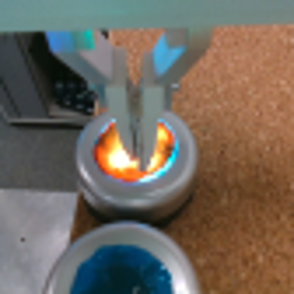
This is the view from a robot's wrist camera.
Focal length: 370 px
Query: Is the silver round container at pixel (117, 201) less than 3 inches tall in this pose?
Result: Yep.
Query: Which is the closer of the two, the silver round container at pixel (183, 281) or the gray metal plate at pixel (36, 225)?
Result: The silver round container.
